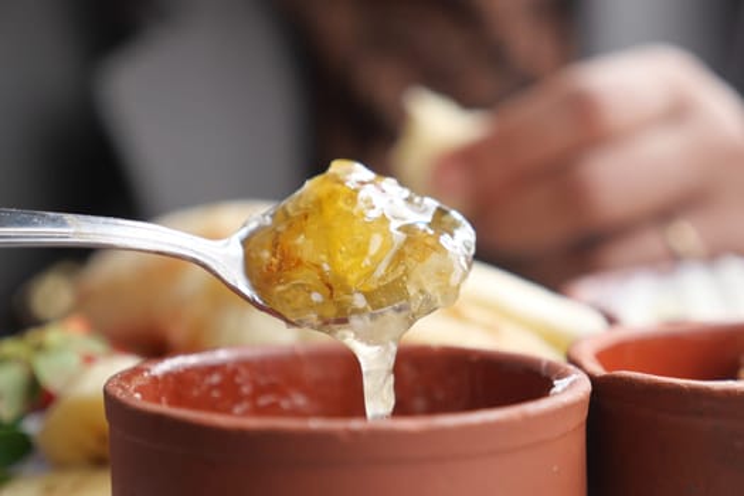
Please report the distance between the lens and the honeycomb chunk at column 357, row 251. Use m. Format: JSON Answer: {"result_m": 0.297}
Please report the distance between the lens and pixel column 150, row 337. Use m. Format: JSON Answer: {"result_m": 0.433}
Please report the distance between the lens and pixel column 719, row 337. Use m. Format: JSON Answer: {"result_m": 0.331}
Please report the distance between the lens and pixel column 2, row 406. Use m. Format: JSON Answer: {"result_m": 0.384}
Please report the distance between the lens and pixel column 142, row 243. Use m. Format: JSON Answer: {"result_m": 0.299}
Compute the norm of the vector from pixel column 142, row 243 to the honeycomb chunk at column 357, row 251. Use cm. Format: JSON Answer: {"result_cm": 3.8}
